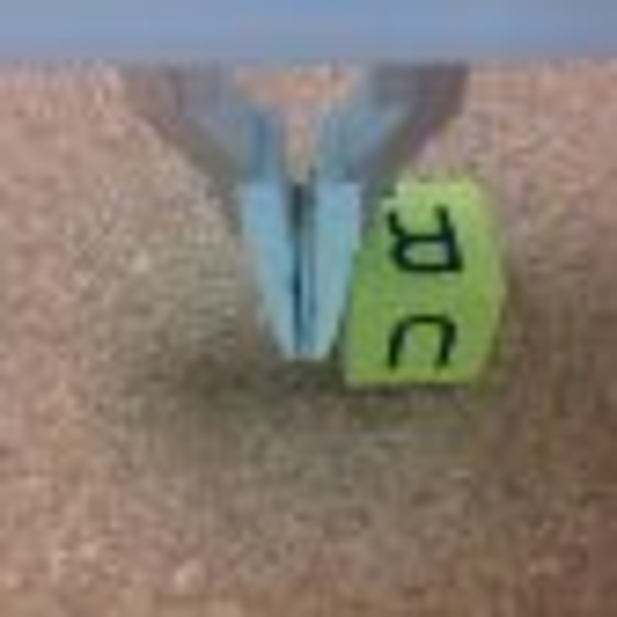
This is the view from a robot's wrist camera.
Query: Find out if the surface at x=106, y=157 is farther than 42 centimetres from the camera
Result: Nope
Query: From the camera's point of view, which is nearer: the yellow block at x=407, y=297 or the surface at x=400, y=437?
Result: yellow block at x=407, y=297
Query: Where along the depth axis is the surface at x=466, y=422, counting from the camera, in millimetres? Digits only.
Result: 189
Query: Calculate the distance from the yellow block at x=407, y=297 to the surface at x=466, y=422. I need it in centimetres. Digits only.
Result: 4.3
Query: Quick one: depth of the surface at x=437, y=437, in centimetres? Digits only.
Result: 18.8
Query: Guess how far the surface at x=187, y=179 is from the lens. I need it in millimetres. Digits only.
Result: 252
